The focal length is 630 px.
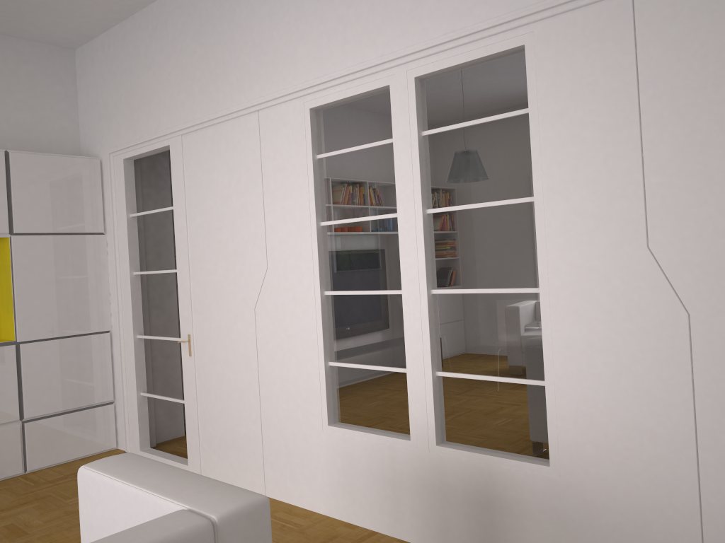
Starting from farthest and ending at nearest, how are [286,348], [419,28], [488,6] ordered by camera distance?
[286,348] → [419,28] → [488,6]

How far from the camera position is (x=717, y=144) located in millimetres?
2248

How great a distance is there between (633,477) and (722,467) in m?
0.33

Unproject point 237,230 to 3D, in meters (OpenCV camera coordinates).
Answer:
(-0.82, -0.18, 4.13)

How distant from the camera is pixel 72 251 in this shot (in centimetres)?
511

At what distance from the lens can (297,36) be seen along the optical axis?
12.1 ft

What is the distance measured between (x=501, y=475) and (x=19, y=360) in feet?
12.4

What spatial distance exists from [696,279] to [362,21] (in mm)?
2092

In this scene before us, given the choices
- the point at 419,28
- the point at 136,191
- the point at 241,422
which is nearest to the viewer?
the point at 419,28

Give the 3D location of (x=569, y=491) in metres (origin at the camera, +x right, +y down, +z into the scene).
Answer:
(0.88, 0.99, 2.67)

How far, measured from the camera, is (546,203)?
269 cm

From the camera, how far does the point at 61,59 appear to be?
5503 millimetres

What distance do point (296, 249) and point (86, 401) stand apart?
263cm

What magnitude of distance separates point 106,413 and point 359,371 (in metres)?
2.84

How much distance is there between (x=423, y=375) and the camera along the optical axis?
124 inches

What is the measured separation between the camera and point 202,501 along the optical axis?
169 centimetres

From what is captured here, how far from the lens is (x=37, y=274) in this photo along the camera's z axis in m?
4.90

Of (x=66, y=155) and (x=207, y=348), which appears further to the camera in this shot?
(x=66, y=155)

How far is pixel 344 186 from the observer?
3.53 meters

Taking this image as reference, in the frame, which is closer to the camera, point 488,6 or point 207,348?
point 488,6

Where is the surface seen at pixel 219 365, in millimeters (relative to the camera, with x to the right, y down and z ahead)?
(-986, 740, 4315)

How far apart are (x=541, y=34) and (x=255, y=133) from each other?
1.94 m

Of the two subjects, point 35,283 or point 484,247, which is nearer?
point 484,247
